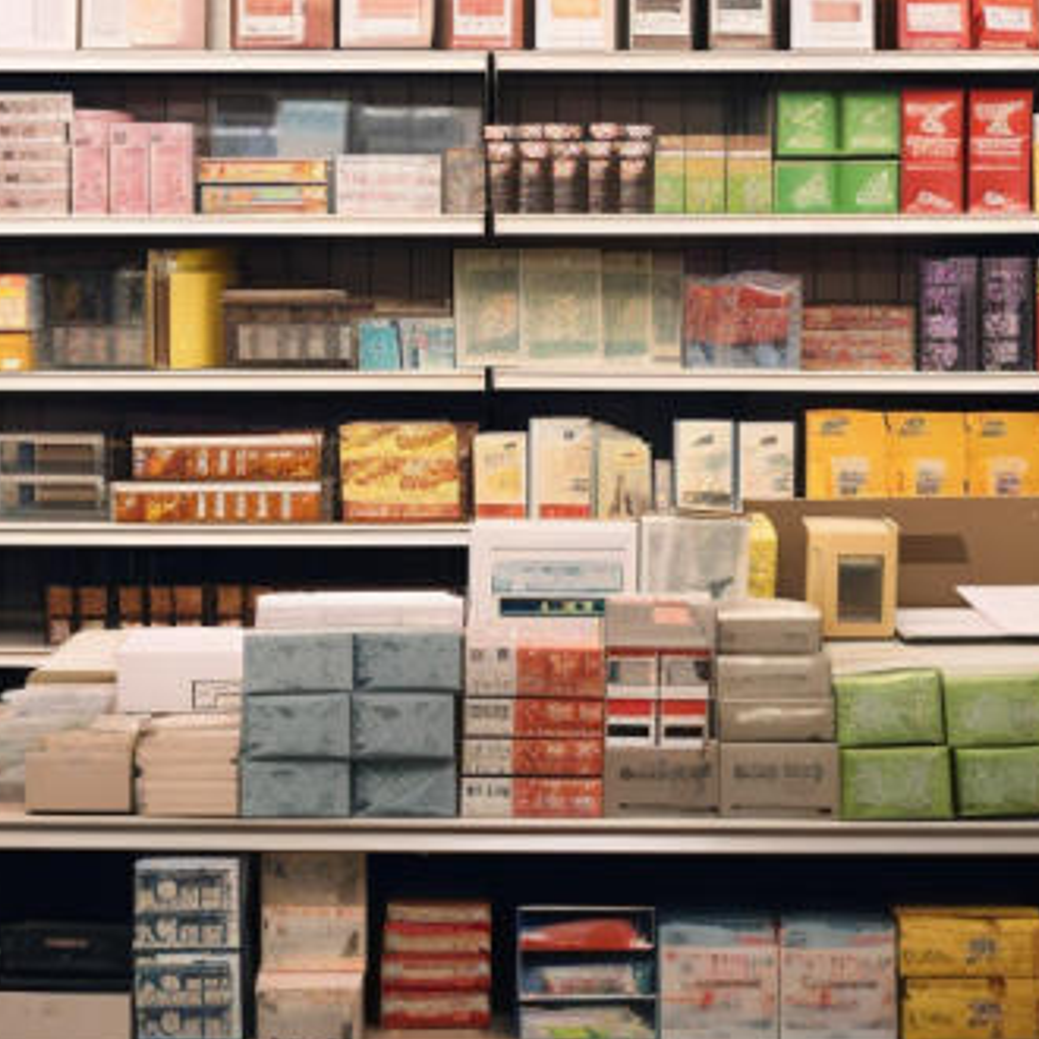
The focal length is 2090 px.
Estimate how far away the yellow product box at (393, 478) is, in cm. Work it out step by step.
Opposite edges: (336, 472), (466, 472)
Real size ≈ 35.3 cm
Apparent size = 466 - 336 = 130 px
Depth = focal length * real size / apparent size = 2090 * 35.3 / 130 = 567.5 cm
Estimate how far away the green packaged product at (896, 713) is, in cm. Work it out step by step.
Opposite edges: (835, 708), (943, 708)
Real size ≈ 17.4 cm
Apparent size = 943 - 835 = 108 px
Depth = focal length * real size / apparent size = 2090 * 17.4 / 108 = 336.7 cm
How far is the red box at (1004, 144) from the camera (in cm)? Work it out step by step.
Opposite edges: (1000, 88), (999, 216)
Real size ≈ 35.1 cm
Apparent size = sqrt((1000 - 999)^2 + (216 - 88)^2) = 128 px
Depth = focal length * real size / apparent size = 2090 * 35.1 / 128 = 573.1 cm
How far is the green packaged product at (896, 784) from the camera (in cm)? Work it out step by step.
Opposite edges: (839, 783), (953, 783)
Real size ≈ 18.2 cm
Apparent size = 953 - 839 = 114 px
Depth = focal length * real size / apparent size = 2090 * 18.2 / 114 = 333.7 cm
